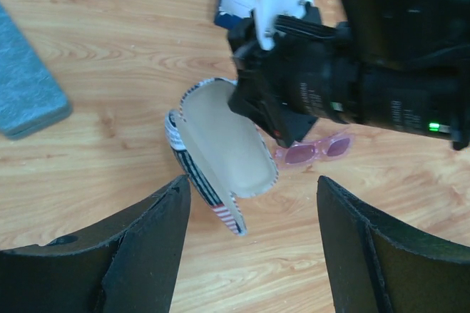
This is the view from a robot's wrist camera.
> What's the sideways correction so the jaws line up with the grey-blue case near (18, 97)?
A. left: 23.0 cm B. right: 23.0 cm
A
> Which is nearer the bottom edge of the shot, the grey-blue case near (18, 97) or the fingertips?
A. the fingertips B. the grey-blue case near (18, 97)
A
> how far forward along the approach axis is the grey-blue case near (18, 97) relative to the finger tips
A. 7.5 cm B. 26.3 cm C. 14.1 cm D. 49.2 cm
C
